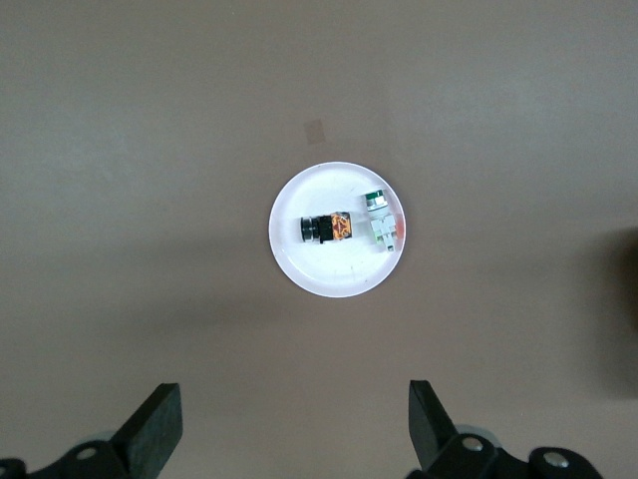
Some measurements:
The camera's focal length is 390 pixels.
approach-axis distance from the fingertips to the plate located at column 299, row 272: 38.2 cm
